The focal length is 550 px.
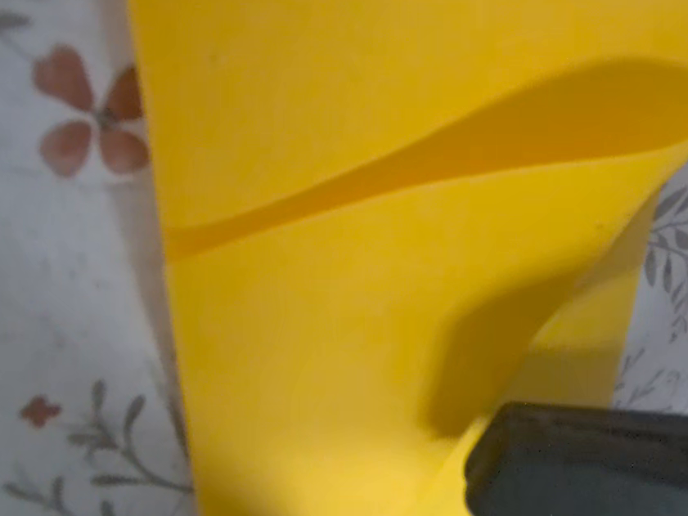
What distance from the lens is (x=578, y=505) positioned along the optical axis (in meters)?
0.077

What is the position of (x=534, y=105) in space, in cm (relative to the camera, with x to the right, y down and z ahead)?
(2.7, -2.1, 8.7)

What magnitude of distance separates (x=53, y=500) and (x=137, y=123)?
4.4 centimetres

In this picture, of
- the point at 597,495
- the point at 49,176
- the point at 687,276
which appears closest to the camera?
the point at 49,176

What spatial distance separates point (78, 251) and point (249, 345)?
24mm

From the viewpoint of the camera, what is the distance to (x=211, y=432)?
7.2 cm

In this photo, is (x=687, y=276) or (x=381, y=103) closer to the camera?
(x=381, y=103)

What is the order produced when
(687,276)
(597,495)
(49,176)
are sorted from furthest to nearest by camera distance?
(687,276)
(597,495)
(49,176)

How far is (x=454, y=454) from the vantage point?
102 millimetres

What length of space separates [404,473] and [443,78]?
61mm

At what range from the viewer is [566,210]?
97 millimetres

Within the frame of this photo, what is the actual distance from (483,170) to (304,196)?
29 mm

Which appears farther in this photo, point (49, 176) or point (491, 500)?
point (491, 500)

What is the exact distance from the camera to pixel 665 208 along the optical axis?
11.8cm

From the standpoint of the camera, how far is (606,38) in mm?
91

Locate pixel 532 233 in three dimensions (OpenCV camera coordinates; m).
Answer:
(0.030, -0.003, 0.094)

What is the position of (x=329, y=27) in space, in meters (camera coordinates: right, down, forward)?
(-0.002, -0.024, 0.065)

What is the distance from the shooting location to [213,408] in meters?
0.071

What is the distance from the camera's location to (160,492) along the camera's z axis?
0.235ft

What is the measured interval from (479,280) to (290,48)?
0.047 meters

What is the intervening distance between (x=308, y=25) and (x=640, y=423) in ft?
0.228

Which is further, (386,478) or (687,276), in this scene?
(687,276)

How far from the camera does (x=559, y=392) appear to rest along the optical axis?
4.63 inches
